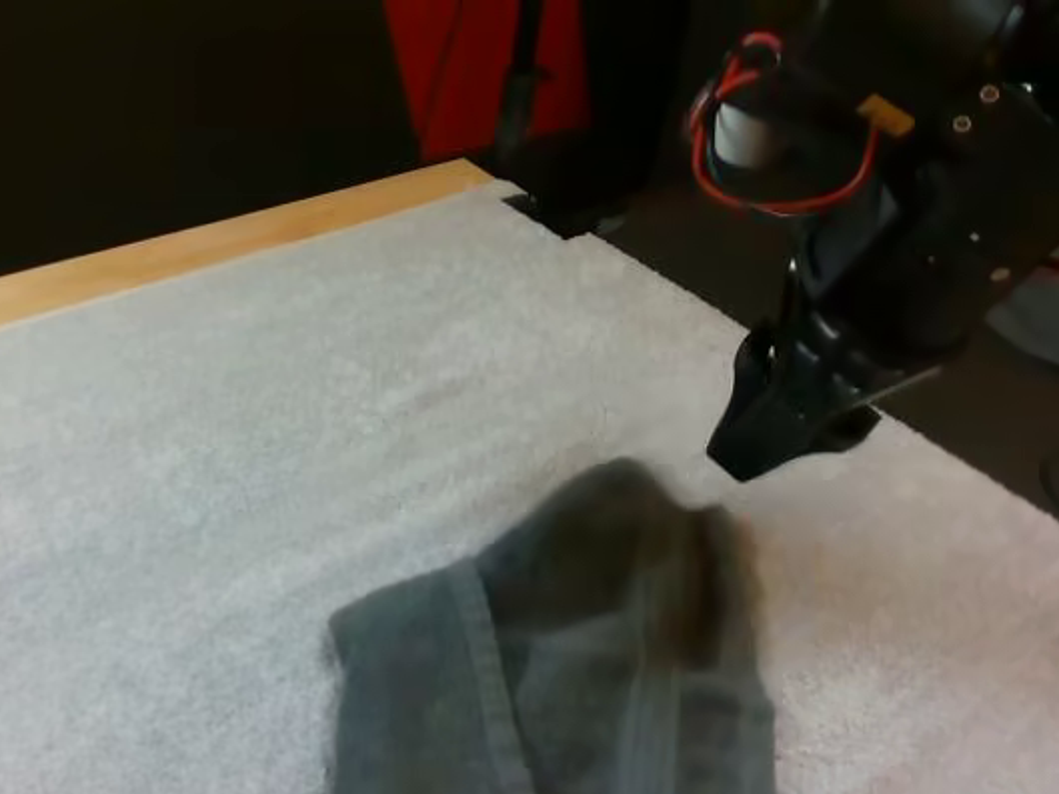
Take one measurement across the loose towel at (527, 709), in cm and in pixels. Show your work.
True size ≈ 18.1 cm
Endpoints: (337, 709), (771, 709)
Size in the image = 771 − 337 = 434 px
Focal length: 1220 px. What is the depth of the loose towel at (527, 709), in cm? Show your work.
Distance from the camera = focal length × true size ÷ size in the image = 1220 × 18.1 ÷ 434 = 50.9 cm
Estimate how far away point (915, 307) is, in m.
0.373
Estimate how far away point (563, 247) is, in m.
0.793
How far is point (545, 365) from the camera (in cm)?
67.8
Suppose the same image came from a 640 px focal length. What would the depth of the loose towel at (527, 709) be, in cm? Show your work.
Distance from the camera = focal length × true size ÷ size in the image = 640 × 18.1 ÷ 434 = 26.7 cm
